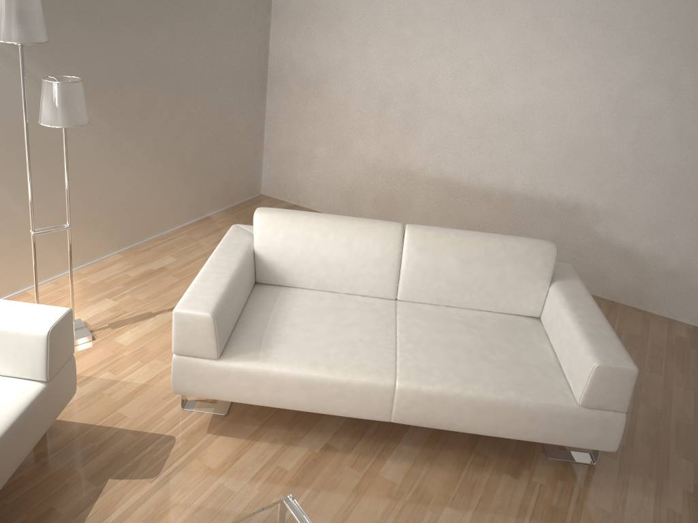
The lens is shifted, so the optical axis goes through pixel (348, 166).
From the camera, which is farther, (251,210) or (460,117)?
(251,210)

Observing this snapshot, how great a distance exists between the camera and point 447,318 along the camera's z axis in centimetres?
275

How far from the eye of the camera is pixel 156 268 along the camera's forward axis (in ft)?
12.3

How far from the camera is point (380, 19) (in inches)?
170

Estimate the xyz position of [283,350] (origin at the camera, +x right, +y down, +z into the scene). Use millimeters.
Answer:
(-262, 742, 2401)

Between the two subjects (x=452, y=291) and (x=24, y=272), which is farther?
(x=24, y=272)

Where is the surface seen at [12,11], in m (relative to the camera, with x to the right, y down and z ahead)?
(-1.33, -0.61, 2.36)

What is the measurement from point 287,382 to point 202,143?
96.6 inches

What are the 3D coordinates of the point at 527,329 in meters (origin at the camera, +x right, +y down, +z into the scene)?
(0.82, 0.75, 2.73)

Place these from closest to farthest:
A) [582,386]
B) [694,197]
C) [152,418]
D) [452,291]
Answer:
[582,386] → [152,418] → [452,291] → [694,197]

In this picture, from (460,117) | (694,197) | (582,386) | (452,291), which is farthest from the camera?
(460,117)

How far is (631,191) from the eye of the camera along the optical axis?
147 inches

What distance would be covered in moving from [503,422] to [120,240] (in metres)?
2.68

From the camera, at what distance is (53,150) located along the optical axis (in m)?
3.32

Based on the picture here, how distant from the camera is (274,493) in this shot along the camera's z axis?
2209 mm

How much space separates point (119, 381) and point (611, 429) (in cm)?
210

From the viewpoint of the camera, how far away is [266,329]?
2.52 m

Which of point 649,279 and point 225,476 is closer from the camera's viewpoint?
point 225,476

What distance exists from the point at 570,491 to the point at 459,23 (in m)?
2.82

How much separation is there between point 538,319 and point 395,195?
1871 mm

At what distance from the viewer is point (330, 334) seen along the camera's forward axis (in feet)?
8.30

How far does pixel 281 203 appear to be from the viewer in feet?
16.6

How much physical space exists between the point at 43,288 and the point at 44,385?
147cm
